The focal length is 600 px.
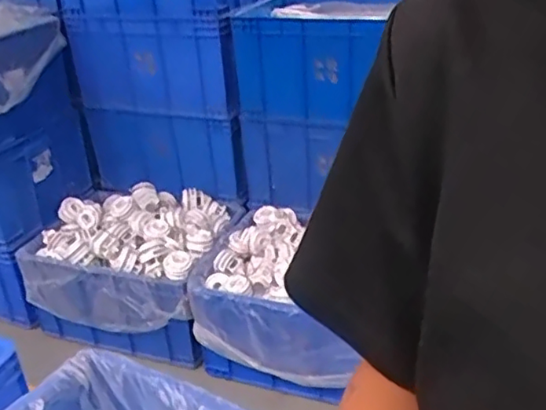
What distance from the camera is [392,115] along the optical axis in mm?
280

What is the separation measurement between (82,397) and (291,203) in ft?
3.580

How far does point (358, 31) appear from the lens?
5.641ft

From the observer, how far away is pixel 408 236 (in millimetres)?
300

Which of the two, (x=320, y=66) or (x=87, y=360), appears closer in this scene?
(x=87, y=360)

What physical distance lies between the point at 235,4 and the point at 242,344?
86.4cm

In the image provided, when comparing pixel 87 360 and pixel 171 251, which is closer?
pixel 87 360

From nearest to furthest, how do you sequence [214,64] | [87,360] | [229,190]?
[87,360] < [214,64] < [229,190]

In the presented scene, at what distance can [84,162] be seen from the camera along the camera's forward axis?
1.893 m

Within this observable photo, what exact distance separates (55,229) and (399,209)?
163.5 cm

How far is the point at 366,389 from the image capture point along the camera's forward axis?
37.0 cm

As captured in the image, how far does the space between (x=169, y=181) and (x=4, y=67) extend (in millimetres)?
561

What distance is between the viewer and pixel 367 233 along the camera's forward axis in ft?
1.097

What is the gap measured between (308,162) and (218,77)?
358 millimetres

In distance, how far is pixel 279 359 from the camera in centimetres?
143.9

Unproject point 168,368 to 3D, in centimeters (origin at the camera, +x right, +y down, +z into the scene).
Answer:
(-27.7, 43.4, 160.4)

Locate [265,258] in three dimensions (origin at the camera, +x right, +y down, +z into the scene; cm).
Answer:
(-1.8, 13.5, 151.6)

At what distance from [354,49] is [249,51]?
0.360 metres

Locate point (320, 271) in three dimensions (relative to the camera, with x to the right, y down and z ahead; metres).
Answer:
(0.031, 0.042, 0.385)

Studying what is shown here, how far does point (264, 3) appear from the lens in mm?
1691

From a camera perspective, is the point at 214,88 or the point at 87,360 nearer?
the point at 87,360

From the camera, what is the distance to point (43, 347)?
5.616ft

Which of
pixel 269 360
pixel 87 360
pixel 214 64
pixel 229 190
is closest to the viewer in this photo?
pixel 87 360
